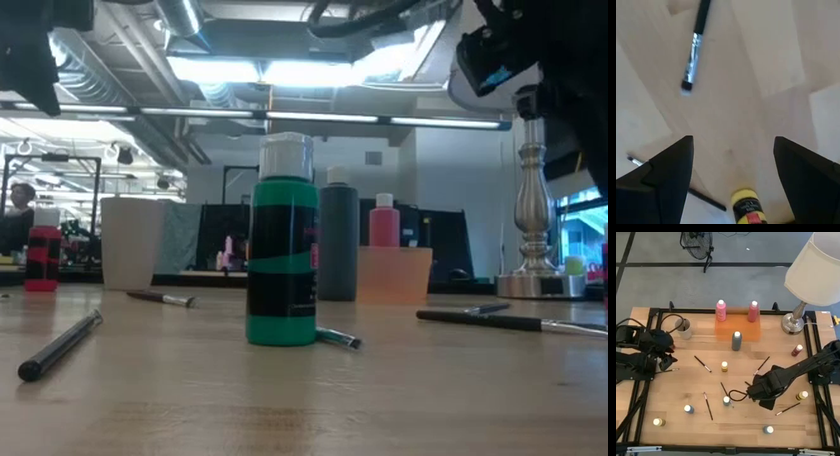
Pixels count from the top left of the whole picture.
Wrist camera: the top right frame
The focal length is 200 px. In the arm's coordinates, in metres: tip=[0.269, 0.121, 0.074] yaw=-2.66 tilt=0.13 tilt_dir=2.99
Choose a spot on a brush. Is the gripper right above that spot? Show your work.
Brush: at (694, 45)
Where the gripper would land: (718, 90)
Gap right in the picture ≈ -0.020 m
Gap up in the picture ≈ 0.040 m
Picture right, in the arm's axes = (cos(yaw), sin(yaw)) = (cos(-2.66), sin(-2.66)) = (-0.886, -0.463)
Picture up, in the arm's axes = (-sin(yaw), cos(yaw)) = (0.463, -0.886)
Move = gap right × picture right + gap up × picture up = -0.020 × (-0.886, -0.463) + 0.040 × (0.463, -0.886) = (0.036, -0.026) m
New position = tip + move = (0.269, 0.121) + (0.036, -0.026) = (0.305, 0.095) m
Length of the move = √(0.036² + (-0.026)²) = 0.044 m
Lined up (within 0.02 m)? 0.044 ≥ 0.02, so no
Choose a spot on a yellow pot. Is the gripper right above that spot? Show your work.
Yellow pot: at (746, 207)
Where the gripper would land: (718, 90)
Gap right in the picture ≈ 0.030 m
Gap up in the picture ≈ -0.133 m
Picture right, in the arm's axes = (cos(yaw), sin(yaw)) = (cos(-2.66), sin(-2.66)) = (-0.886, -0.463)
Picture up, in the arm's axes = (-sin(yaw), cos(yaw)) = (0.463, -0.886)
Move = gap right × picture right + gap up × picture up = 0.030 × (-0.886, -0.463) + (-0.133) × (0.463, -0.886) = (-0.088, 0.104) m
New position = tip + move = (0.269, 0.121) + (-0.088, 0.104) = (0.181, 0.225) m
Length of the move = √((-0.088)² + 0.104²) = 0.136 m
Lined up (within 0.02 m)? 0.136 ≥ 0.02, so no
